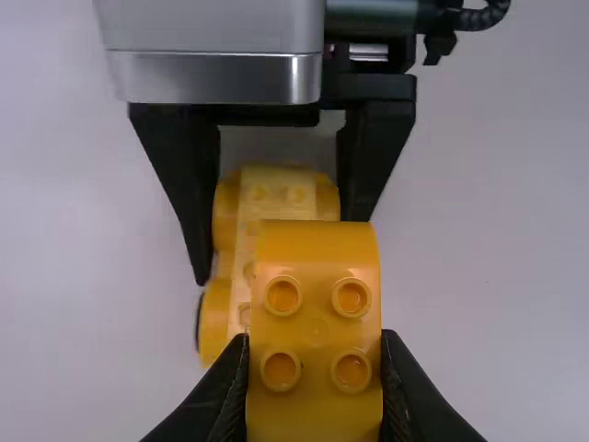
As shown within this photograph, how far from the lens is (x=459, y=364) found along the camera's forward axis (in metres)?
0.167

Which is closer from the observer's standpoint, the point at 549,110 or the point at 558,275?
the point at 558,275

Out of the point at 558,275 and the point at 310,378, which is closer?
the point at 310,378

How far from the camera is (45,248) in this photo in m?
0.181

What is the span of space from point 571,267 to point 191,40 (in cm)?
20.1

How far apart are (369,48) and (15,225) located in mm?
193

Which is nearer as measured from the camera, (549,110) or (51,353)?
(51,353)

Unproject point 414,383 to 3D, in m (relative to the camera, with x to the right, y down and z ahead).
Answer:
(0.021, 0.030, 0.066)

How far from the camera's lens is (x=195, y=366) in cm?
16.6

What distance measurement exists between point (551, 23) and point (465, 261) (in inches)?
6.79

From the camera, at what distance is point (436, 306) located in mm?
175

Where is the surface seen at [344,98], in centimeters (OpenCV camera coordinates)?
(1.4, -4.2, 12.0)

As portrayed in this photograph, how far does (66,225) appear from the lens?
18.5 centimetres

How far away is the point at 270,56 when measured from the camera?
0.084 metres

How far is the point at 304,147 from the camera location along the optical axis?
20.0cm

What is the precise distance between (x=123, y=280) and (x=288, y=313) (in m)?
0.128

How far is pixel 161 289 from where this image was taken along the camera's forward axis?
17.6cm

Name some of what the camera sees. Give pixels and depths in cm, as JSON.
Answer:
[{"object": "yellow roof block", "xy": [315, 318], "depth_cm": 8.4}]
